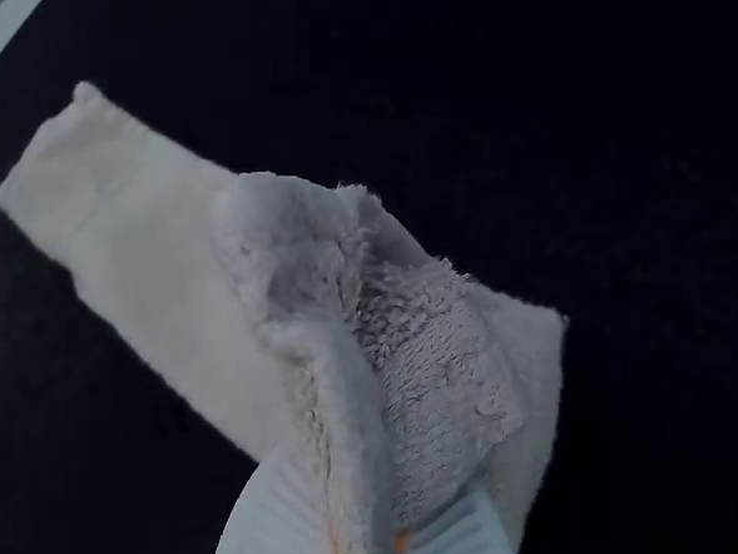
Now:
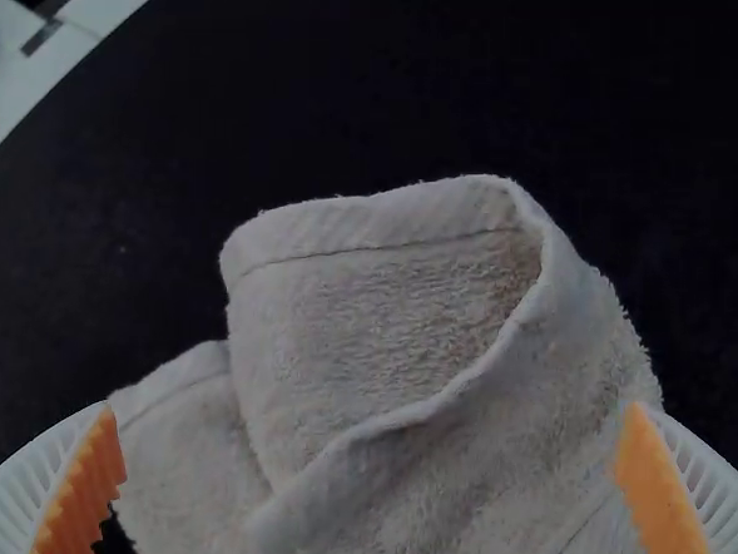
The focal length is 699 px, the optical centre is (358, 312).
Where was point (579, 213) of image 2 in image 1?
[250, 37]
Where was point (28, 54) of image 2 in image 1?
out of view
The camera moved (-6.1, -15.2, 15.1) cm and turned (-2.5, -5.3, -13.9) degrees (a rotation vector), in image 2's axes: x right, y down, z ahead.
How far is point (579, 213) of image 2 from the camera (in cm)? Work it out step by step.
Same point in image 1: (250, 37)
Lens distortion: too large to triangulate
Depth by eye ≈ 22.1 cm
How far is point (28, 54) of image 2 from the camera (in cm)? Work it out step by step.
Same point in image 1: out of view, so can't triangulate
Depth by eye ≈ 54.7 cm
